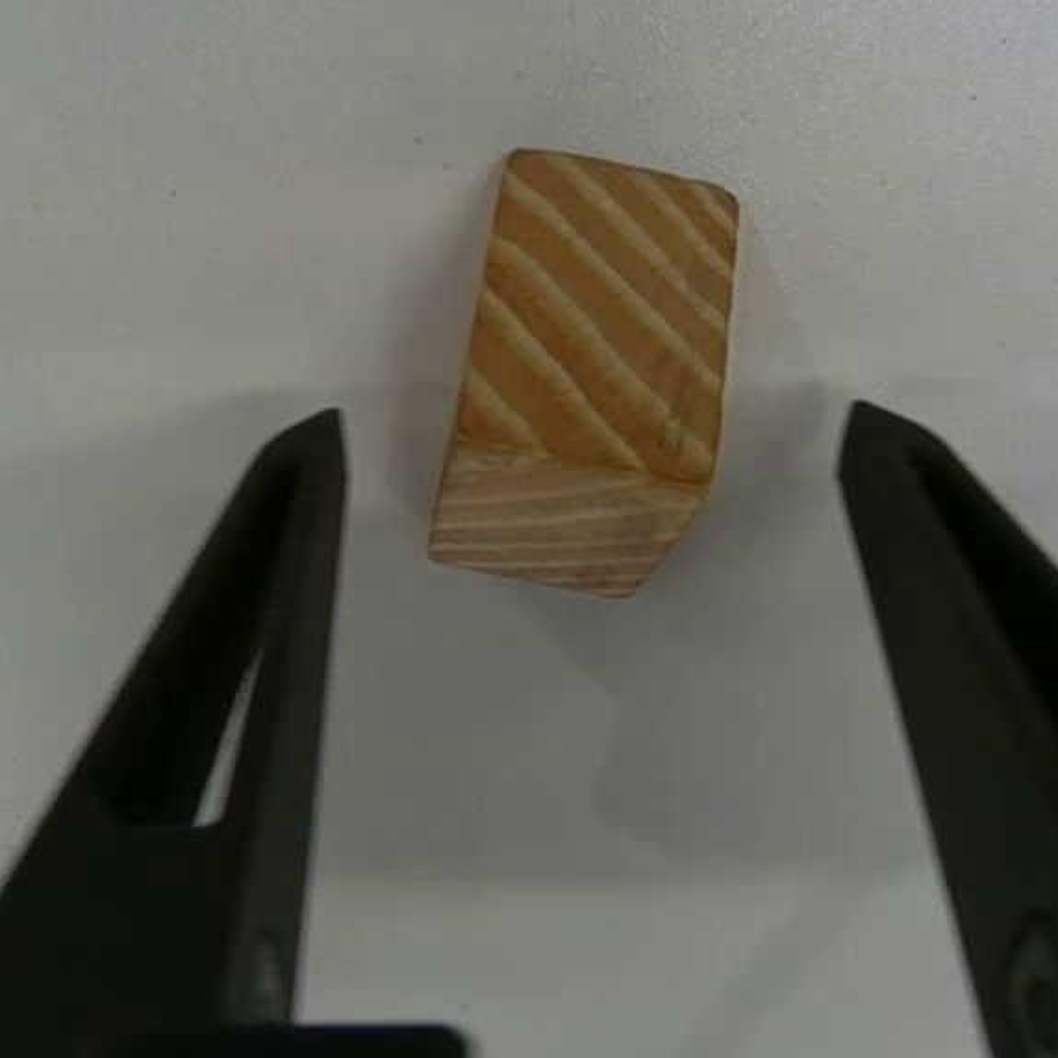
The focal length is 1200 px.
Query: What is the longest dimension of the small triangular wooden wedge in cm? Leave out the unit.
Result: 4.7
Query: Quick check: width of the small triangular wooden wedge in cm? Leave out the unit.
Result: 2.6
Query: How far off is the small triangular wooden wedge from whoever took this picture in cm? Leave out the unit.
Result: 11.6
